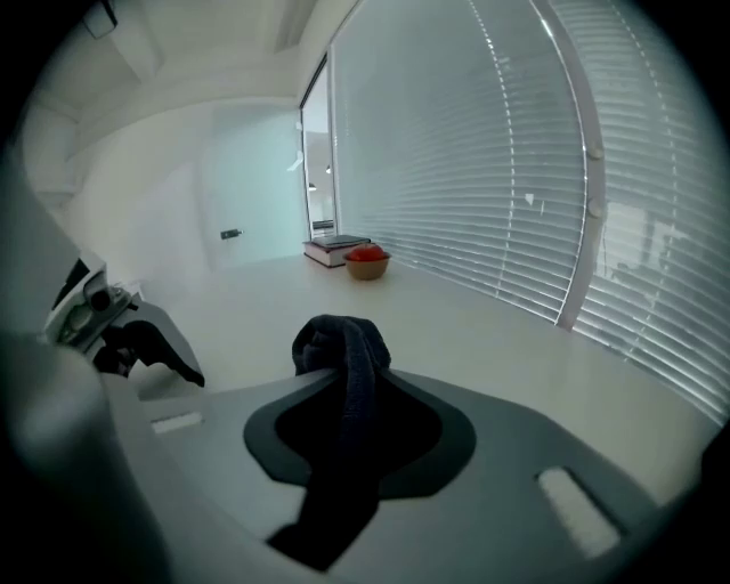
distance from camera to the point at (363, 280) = 15.4 in
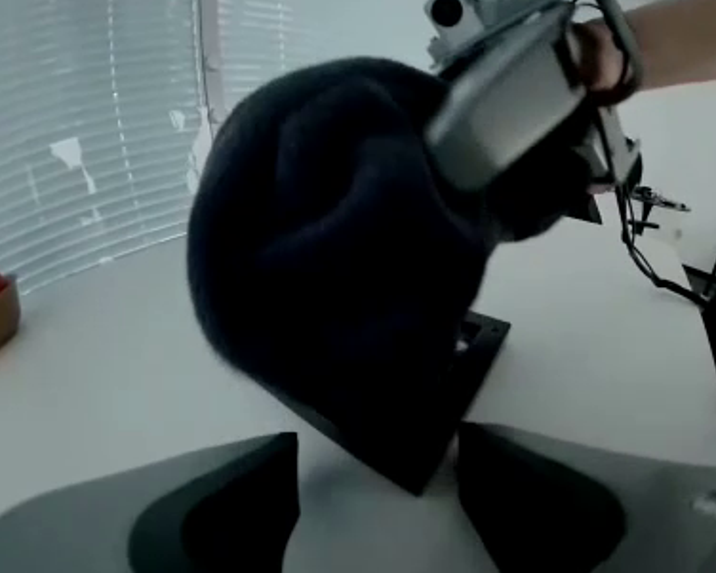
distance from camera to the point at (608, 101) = 4.4 in
